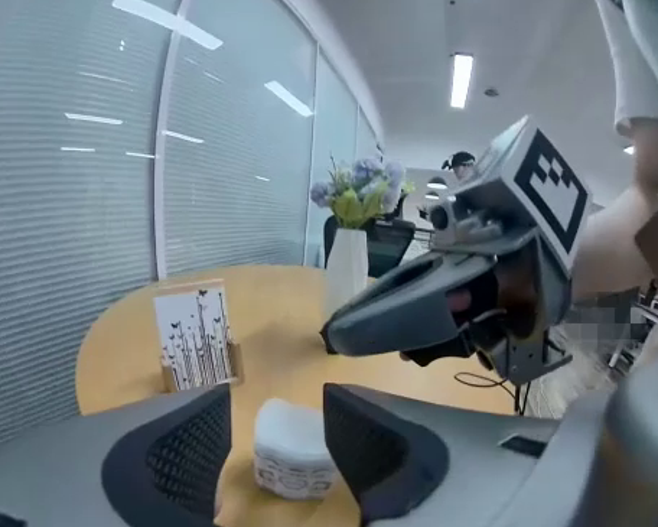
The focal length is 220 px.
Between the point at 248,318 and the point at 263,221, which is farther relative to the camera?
the point at 263,221

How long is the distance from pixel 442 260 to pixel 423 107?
4.27 metres

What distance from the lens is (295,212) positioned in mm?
1474

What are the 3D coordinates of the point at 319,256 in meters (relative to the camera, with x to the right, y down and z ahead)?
(-0.084, -0.067, 2.012)

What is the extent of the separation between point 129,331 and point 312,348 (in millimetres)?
365

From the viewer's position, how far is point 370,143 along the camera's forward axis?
10.285 feet

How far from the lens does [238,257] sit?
3.364ft

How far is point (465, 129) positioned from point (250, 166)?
156.90 inches

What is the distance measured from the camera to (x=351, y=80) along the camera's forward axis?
2.12m

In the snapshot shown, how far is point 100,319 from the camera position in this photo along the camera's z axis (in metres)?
0.30

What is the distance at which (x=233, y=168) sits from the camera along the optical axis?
34.89 inches

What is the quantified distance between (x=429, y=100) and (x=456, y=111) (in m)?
0.55

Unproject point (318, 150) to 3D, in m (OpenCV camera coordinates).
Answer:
(-0.061, -0.896, 1.643)

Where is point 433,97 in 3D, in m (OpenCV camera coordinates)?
(1.738, -2.566, 2.929)

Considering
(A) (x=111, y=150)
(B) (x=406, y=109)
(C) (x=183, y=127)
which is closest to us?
(A) (x=111, y=150)

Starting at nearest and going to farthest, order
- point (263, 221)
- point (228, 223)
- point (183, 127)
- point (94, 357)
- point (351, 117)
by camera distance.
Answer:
1. point (94, 357)
2. point (183, 127)
3. point (228, 223)
4. point (263, 221)
5. point (351, 117)

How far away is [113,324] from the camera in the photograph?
0.30 m

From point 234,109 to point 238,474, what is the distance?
46.34 inches

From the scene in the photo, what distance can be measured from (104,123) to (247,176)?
665 millimetres

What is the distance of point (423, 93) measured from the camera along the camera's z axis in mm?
2875

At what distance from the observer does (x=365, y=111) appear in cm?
270.8

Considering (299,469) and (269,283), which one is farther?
(269,283)

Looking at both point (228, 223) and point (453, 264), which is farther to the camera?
point (228, 223)
